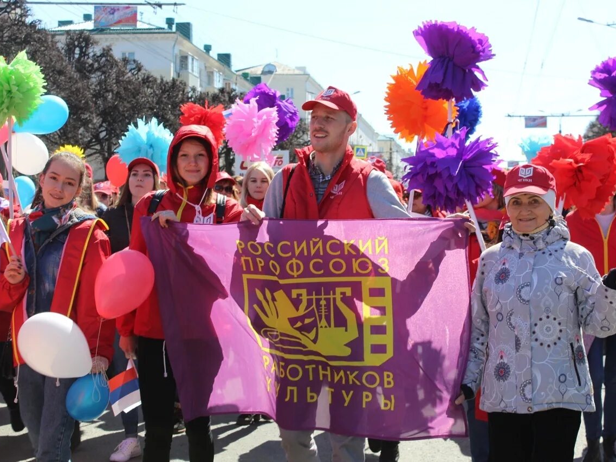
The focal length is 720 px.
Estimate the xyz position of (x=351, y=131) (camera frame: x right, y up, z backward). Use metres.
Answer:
(0.24, 0.55, -4.01)

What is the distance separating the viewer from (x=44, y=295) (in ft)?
13.2

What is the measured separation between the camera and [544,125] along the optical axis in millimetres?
46279

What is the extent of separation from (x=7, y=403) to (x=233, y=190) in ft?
10.7

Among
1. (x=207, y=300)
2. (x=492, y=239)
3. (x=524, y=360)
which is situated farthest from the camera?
(x=492, y=239)

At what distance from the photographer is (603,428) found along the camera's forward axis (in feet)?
16.8

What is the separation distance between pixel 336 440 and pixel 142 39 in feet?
204

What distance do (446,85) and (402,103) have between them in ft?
2.92

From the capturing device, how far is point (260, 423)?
21.3 feet

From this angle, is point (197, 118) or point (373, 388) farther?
point (197, 118)

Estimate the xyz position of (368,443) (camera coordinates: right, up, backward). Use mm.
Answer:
(477, -1684, -5731)

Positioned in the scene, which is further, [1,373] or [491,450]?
[1,373]

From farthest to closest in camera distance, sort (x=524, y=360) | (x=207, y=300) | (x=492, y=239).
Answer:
(x=492, y=239), (x=207, y=300), (x=524, y=360)

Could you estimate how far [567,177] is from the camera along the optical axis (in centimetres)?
400

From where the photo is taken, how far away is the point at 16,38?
1990cm

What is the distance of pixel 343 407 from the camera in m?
3.63

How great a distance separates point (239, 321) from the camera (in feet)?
12.7

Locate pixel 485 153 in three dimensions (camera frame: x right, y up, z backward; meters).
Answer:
(0.94, 0.41, -3.82)

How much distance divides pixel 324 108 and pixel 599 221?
8.27 ft

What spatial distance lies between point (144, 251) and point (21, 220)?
0.73 meters

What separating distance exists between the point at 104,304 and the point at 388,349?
1.47 m

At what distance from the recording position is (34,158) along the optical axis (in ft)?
19.2
